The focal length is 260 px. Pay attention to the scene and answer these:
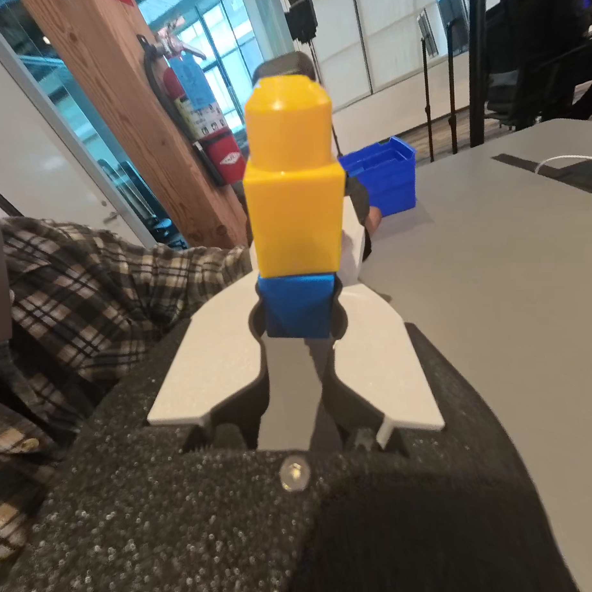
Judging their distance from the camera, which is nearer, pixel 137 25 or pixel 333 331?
pixel 333 331

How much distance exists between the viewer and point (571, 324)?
8.81 inches

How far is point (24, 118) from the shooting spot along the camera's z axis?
1626 millimetres

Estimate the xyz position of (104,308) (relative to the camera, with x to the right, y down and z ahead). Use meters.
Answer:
(-0.261, 0.017, 0.356)

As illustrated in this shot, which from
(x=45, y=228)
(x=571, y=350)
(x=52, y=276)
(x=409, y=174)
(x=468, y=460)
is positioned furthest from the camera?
(x=409, y=174)

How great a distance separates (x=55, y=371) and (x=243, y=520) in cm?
36.2

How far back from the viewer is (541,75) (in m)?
1.590

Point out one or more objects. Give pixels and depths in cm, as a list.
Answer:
- blue block (297, 305): 11.2 cm
- yellow block (294, 219): 8.5 cm

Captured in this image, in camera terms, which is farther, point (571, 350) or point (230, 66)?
point (230, 66)

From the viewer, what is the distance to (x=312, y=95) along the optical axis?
0.067 metres

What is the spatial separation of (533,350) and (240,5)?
5.291m

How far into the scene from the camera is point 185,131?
2.329 feet

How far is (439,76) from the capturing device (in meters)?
3.898

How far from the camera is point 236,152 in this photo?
769 mm

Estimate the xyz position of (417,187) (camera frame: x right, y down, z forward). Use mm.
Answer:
(272, -244, 575)

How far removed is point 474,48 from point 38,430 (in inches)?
59.69

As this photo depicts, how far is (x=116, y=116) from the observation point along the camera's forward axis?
680 mm

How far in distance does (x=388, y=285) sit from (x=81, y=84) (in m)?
0.888
